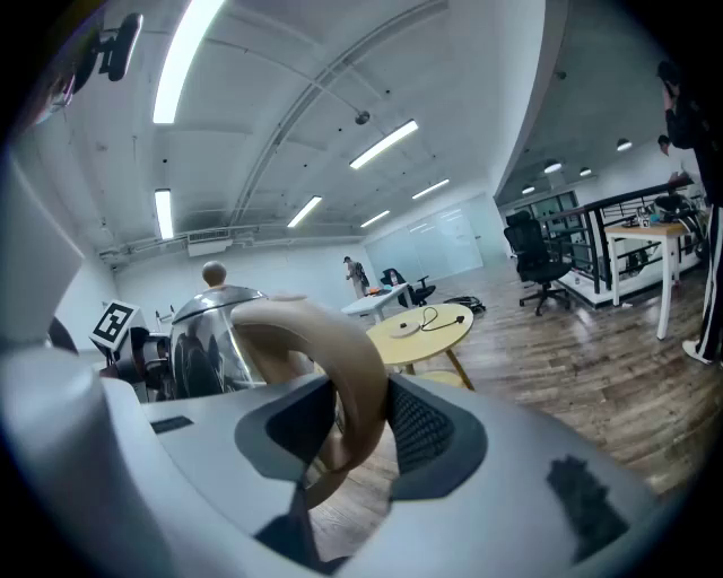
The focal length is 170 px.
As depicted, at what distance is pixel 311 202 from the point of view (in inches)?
126.60

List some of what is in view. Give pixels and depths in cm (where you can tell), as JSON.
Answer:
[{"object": "beige handle", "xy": [338, 362]}, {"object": "table", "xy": [435, 329], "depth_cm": 72.8}]

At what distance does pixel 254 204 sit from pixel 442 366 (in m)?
4.951

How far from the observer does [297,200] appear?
13.899 ft

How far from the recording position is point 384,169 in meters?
4.249

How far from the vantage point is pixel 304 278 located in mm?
5109

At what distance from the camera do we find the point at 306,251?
538.4 cm

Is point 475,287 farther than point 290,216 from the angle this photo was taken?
No

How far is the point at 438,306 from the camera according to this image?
993mm

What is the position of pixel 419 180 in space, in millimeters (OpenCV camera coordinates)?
(1996, -3923, 5309)

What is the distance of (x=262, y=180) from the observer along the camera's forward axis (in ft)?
9.479

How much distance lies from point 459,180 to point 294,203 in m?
5.567

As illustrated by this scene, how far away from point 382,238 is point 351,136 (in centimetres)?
459.3

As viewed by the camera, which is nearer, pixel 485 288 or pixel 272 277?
pixel 485 288

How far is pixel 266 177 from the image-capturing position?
286.9 cm

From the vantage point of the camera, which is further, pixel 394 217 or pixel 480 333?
pixel 394 217

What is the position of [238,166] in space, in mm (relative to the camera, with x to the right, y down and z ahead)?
(-2136, -2116, 2147)

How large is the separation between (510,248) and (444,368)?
557.0cm
